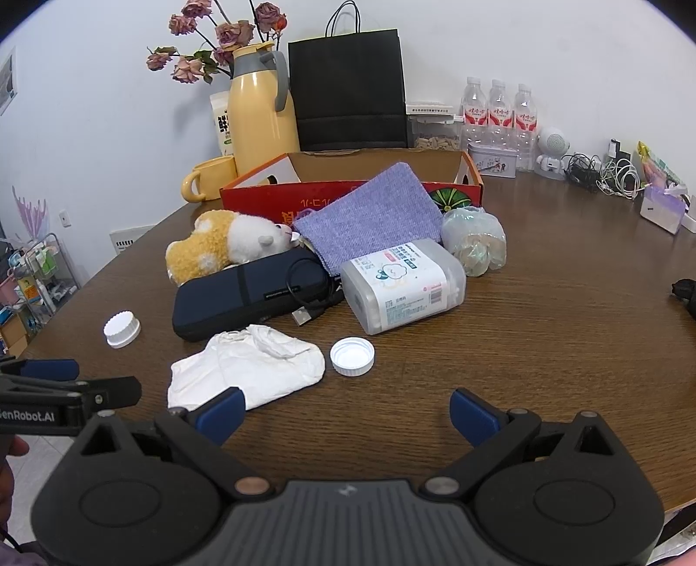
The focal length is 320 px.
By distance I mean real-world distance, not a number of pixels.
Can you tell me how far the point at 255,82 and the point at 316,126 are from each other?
0.19m

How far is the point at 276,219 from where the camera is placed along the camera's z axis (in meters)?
0.39

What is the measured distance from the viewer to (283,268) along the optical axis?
27.4 centimetres

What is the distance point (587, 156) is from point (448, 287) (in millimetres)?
709

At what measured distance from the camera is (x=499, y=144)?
625mm

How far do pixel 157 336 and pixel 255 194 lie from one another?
211 mm

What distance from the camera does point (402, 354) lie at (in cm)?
22.9

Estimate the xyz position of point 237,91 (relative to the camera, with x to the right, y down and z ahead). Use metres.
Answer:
(-0.217, -0.434, 0.494)

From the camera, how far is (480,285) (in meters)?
0.29

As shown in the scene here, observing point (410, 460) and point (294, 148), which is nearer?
point (410, 460)

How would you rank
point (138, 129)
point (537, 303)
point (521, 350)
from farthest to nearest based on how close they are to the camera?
point (138, 129), point (537, 303), point (521, 350)

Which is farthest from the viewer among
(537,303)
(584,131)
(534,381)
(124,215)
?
(124,215)

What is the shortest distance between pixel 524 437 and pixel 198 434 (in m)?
0.09

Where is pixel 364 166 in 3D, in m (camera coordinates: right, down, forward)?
(0.028, -0.263, 0.539)

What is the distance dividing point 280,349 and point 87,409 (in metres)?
0.14

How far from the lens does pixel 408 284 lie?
225mm

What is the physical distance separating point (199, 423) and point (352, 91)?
0.71 m

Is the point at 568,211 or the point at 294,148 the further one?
the point at 294,148

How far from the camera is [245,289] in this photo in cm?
25.9

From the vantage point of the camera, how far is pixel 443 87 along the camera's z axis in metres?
0.61

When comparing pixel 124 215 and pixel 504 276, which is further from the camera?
pixel 124 215

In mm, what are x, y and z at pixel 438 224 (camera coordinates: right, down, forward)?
(93, -92, 317)

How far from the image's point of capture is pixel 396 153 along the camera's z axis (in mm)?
508
